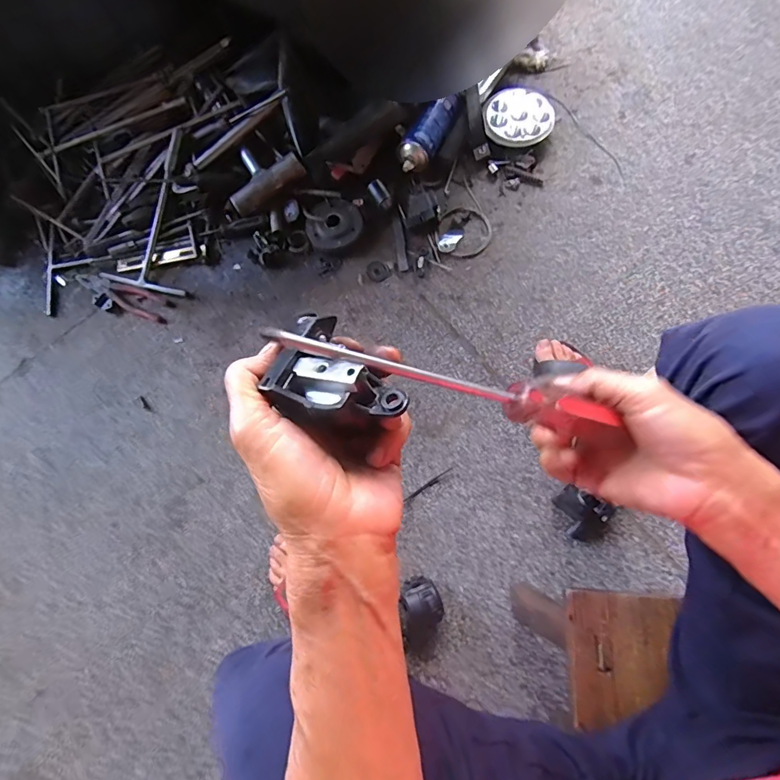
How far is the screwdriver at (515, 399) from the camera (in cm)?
25.1
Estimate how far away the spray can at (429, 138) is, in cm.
84.7
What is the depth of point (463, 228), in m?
0.833
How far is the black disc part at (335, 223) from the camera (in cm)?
83.6
